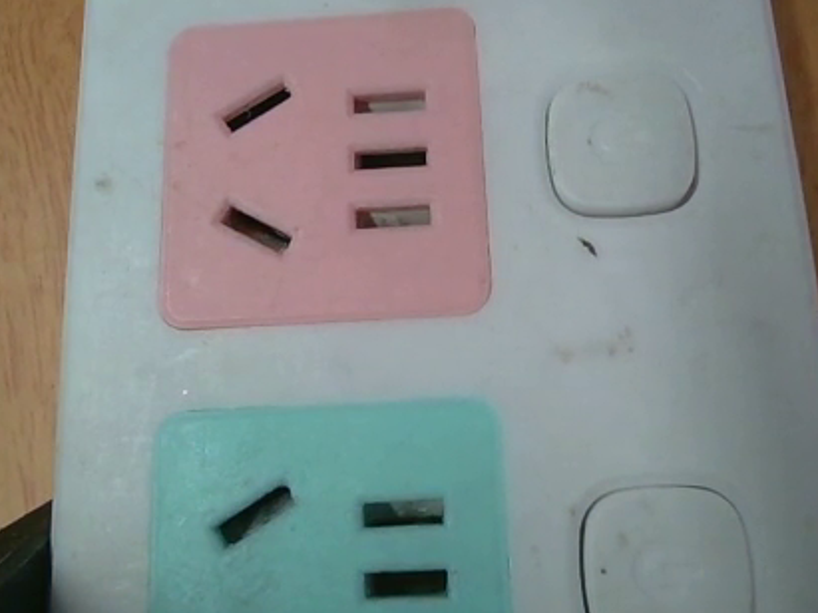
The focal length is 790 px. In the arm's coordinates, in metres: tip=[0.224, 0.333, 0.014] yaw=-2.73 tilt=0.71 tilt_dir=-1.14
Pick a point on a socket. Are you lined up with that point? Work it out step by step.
Socket: pixel (333, 596)
Going straight down, the gripper lands at: (449, 534)
Offset right in the image: about -0.010 m
Offset up in the image: about -0.003 m
Image right, in the arm's axes = (cos(yaw), sin(yaw)) = (cos(-2.73), sin(-2.73)) = (-0.916, -0.400)
Image up, in the arm's axes = (-sin(yaw), cos(yaw)) = (0.400, -0.916)
Move = offset right * image right + offset up * image up = -0.010 * (-0.916, -0.400) + (-0.003) * (0.400, -0.916) = (0.008, 0.007) m
Goal = tip + move = (0.224, 0.333) + (0.008, 0.007) = (0.232, 0.340) m
Length of the move = sqrt(0.008^2 + 0.007^2) = 0.011 m
Lined up (within 0.02 m)? 0.011 < 0.02, so yes
